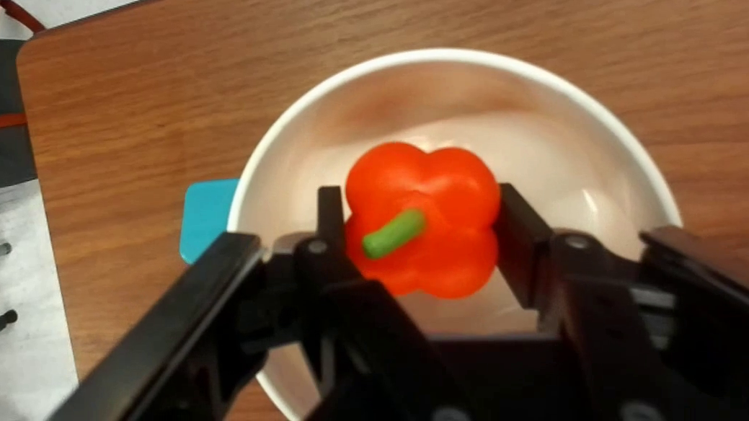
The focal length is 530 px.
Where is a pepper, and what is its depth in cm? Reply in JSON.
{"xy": [434, 225], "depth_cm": 14.9}
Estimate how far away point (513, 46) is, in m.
0.206
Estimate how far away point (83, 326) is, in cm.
25.8
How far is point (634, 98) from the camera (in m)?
0.199
